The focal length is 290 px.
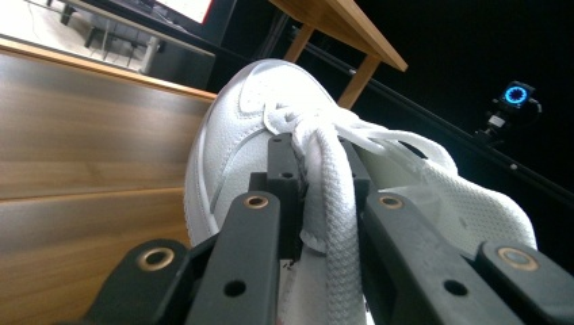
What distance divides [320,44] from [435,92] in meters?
0.59

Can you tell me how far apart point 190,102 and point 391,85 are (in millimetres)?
1051

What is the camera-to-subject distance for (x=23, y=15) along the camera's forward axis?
4.503 feet

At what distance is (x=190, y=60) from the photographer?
163.9cm

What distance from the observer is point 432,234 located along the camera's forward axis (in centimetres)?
6.3

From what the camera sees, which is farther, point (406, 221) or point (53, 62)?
point (53, 62)

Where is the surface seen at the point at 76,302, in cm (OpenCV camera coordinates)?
(-21.1, 14.0, 29.1)

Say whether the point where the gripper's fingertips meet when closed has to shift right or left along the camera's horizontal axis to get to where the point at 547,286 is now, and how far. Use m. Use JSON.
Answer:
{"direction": "right", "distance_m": 0.037}

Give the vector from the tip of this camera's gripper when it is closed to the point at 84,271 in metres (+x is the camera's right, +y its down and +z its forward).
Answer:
(-0.233, 0.113, 0.209)

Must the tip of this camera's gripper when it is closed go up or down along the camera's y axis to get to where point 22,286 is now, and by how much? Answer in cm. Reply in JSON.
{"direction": "down", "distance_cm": 11.1}

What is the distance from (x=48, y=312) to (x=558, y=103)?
55.02 inches

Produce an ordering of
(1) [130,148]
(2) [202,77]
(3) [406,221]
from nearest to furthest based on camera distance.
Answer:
(3) [406,221], (1) [130,148], (2) [202,77]

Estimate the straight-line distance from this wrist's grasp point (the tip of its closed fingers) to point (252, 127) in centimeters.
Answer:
5.0

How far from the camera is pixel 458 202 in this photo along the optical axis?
0.10m

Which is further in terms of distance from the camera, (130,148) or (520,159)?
(520,159)

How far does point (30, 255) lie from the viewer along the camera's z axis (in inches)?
12.12

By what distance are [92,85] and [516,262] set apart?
407 millimetres

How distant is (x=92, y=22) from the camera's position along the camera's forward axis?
71.70 inches

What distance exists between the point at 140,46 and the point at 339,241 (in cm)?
230.7

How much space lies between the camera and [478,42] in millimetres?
1103

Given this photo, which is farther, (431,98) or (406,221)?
(431,98)

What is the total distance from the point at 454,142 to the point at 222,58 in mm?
1156

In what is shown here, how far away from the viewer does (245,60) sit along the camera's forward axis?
4.910ft

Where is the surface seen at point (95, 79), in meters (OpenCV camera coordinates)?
(-0.221, -0.096, 0.337)

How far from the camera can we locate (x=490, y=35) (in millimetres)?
1081

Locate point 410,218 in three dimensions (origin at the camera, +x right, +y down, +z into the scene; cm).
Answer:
(2.9, 1.3, 6.9)

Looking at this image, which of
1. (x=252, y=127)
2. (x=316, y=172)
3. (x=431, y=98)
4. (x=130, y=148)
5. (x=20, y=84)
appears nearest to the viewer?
(x=316, y=172)
